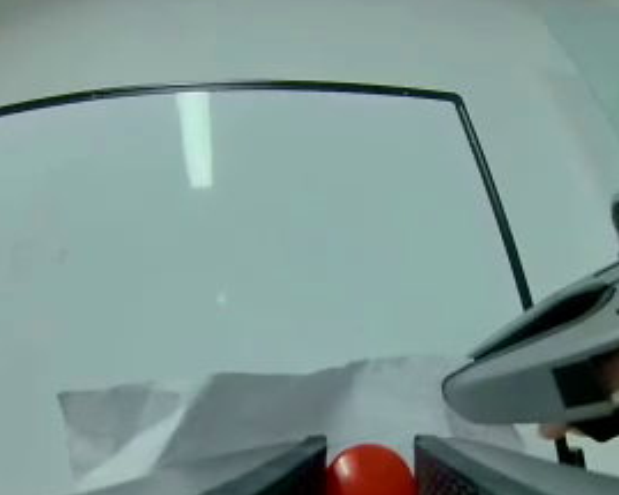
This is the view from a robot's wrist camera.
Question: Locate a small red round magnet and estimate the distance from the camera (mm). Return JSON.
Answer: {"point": [369, 491], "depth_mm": 95}

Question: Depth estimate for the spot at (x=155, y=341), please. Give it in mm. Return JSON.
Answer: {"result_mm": 335}

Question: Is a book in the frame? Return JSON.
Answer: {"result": false}

